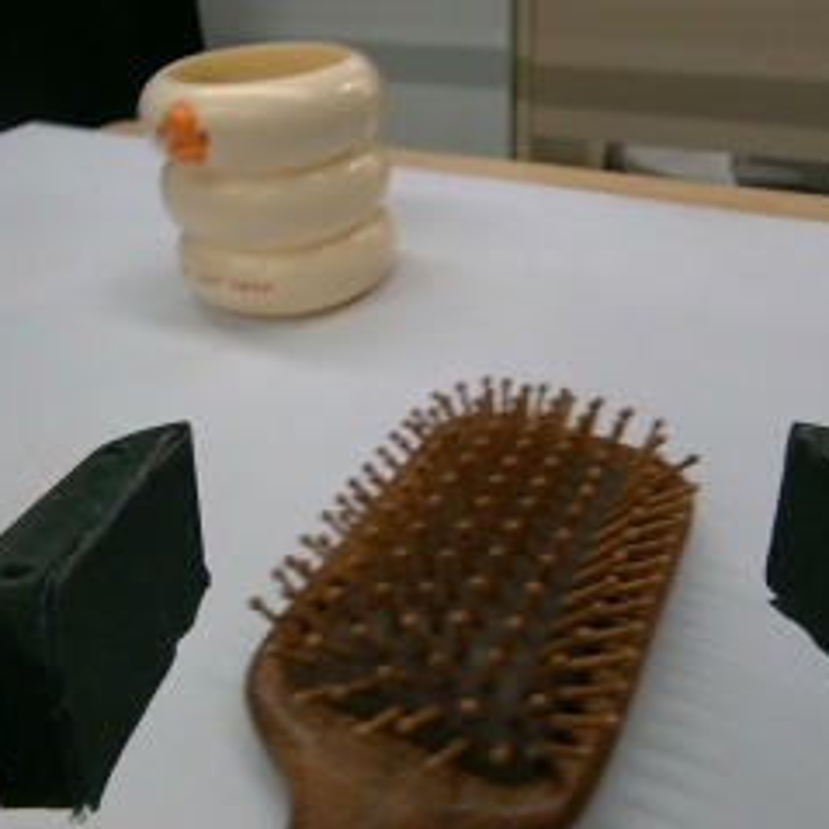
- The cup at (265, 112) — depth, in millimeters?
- Close to 283mm.
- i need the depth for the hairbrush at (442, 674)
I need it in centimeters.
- Close to 16cm.
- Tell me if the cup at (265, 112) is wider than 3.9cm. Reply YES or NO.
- YES
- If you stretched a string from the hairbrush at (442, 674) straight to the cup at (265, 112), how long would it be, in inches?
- It comes to 9in.
